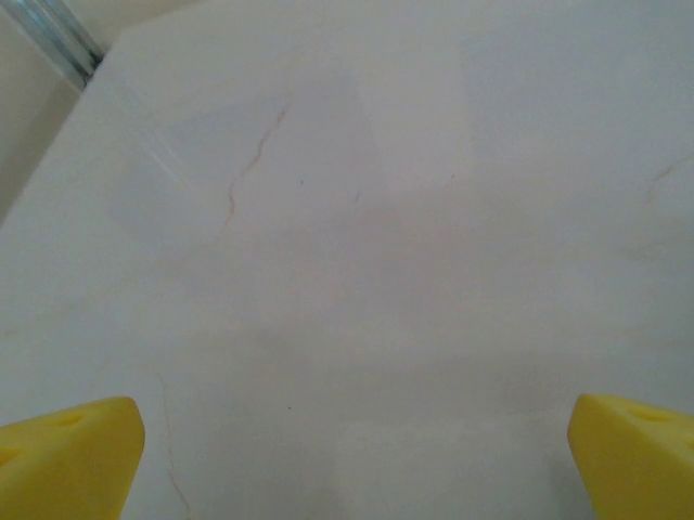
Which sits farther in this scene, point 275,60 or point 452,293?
point 275,60

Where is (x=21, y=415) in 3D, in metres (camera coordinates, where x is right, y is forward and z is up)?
(-0.141, 0.182, -0.067)

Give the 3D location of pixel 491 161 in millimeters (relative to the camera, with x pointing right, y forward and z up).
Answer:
(62, 183, 42)

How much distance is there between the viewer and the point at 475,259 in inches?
6.20

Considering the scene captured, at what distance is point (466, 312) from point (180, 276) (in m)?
0.13

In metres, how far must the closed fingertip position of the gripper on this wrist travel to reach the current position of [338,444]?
0.05

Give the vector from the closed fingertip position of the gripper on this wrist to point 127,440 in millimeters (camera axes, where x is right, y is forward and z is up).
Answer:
(-48, -4, -4)

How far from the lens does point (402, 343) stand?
0.483ft

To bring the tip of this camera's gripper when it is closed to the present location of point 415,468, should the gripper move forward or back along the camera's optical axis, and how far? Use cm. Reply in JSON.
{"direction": "forward", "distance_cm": 3.0}

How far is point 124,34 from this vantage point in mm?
435

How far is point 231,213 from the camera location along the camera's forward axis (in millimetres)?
216

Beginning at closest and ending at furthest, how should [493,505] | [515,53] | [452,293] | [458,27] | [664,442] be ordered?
[664,442]
[493,505]
[452,293]
[515,53]
[458,27]

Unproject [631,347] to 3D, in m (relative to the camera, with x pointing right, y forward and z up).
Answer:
(0.084, 0.125, -0.026)

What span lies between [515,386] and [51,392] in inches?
7.47

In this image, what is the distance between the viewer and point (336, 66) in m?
0.27

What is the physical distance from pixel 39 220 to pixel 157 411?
18.7 cm

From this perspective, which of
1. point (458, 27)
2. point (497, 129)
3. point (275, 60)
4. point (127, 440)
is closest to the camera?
point (127, 440)

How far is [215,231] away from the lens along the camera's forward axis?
0.21 m

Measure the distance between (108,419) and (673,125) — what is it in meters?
0.21

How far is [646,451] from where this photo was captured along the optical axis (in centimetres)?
7.0

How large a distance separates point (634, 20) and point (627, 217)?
12.5 cm

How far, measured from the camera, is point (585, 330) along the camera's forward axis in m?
0.13

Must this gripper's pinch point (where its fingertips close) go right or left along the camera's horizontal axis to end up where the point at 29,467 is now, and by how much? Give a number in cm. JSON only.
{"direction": "left", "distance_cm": 5.0}

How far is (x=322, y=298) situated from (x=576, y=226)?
0.10 meters

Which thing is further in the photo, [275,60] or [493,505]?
[275,60]

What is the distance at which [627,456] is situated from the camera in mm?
75

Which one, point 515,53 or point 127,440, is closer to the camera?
point 127,440
